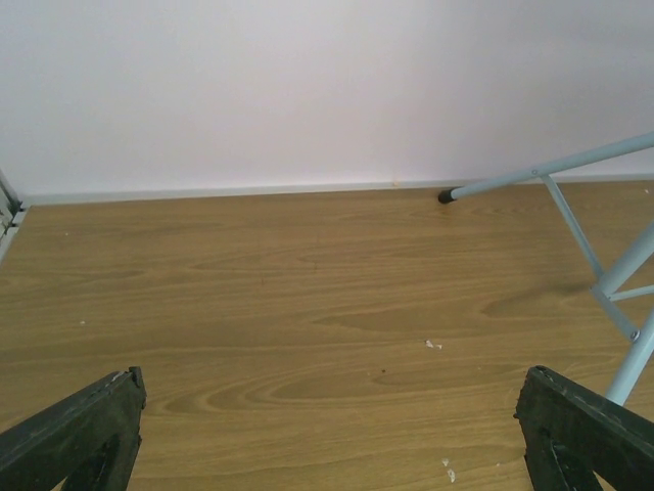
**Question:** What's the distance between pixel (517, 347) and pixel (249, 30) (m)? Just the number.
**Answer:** 0.450

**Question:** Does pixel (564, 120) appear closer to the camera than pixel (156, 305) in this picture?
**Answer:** Nope.

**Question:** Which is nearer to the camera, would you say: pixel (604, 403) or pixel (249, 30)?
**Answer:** pixel (604, 403)

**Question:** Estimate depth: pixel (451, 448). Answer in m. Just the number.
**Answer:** 0.351

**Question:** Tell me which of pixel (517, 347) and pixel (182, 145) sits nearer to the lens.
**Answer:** pixel (517, 347)

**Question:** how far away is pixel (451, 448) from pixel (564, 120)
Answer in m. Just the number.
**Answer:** 0.503

